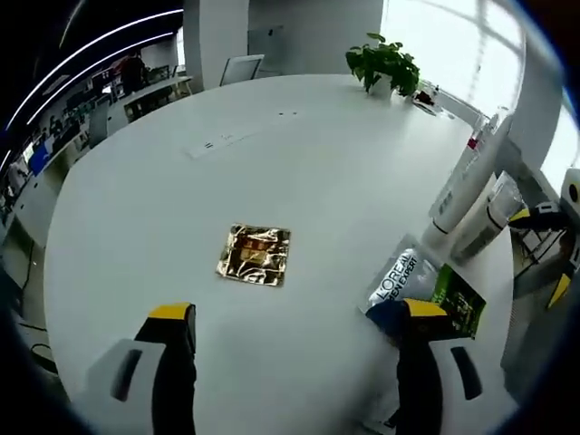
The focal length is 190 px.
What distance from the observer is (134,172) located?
0.272 m

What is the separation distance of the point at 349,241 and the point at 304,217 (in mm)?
57

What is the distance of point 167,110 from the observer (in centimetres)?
53.7

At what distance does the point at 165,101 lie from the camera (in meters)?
2.167

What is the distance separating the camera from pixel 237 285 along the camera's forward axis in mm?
162

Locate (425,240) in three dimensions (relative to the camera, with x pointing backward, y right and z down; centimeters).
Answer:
(-19.6, 16.2, 2.9)

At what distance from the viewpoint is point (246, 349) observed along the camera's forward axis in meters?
0.125

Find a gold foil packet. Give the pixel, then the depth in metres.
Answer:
(254,255), 0.184 metres

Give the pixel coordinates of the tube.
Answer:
(462, 185)

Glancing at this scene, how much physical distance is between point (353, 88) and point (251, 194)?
0.912 metres

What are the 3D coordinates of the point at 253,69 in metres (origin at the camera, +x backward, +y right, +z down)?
(-0.970, -0.273, -0.977)

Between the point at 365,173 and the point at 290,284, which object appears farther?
the point at 365,173

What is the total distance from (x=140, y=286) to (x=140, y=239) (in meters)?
0.067

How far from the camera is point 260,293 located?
0.159 metres

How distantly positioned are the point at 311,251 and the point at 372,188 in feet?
0.456

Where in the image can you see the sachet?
(427, 288)

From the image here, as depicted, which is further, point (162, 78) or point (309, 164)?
point (162, 78)

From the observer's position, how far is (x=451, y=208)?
15.1 centimetres

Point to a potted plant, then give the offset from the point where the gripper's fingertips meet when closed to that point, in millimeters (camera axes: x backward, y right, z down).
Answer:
(382, 65), offset (-439, 381, -699)

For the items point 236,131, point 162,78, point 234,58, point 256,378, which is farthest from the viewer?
point 162,78

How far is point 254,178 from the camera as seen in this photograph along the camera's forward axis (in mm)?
258
